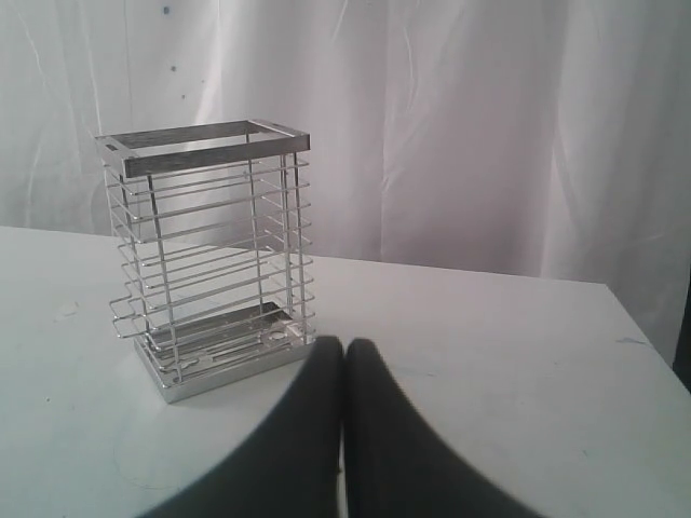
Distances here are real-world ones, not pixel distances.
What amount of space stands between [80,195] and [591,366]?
0.78 m

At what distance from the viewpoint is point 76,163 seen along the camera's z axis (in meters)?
0.85

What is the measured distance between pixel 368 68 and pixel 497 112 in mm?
170

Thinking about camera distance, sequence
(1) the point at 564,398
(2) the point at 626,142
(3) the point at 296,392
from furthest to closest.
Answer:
1. (2) the point at 626,142
2. (1) the point at 564,398
3. (3) the point at 296,392

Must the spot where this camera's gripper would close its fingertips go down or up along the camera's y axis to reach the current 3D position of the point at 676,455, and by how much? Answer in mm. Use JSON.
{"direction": "down", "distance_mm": 126}

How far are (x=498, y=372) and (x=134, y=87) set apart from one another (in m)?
0.63

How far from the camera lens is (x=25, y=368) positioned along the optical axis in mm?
489

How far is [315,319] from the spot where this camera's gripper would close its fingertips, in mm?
452

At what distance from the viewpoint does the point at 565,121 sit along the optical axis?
0.65m

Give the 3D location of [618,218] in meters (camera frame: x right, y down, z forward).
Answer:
(0.345, -0.020, 0.675)

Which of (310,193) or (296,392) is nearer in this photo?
(296,392)

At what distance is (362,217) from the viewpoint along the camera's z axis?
75.0 cm

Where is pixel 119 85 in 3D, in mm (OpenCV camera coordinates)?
(-326, -215, 779)

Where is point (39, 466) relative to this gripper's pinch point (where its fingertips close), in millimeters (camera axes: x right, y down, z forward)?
(-214, 132, 258)

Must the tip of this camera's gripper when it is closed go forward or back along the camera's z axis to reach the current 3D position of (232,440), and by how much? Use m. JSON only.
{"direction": "forward", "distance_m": 0.275}

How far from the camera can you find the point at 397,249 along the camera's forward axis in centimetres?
75.6

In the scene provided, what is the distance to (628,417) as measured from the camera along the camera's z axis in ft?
1.38

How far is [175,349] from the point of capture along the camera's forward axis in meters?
0.45

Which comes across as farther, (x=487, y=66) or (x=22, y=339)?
(x=487, y=66)

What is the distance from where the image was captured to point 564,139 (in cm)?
65.6

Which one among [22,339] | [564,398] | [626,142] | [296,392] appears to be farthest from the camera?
[626,142]

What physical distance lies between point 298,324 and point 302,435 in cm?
46.7

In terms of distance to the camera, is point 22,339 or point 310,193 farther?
point 310,193

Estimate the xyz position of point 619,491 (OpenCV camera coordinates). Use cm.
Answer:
(18.0, 16.9, 35.1)

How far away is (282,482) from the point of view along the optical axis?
65 mm

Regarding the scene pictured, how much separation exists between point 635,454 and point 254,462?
15.87 inches

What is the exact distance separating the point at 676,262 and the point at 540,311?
228mm
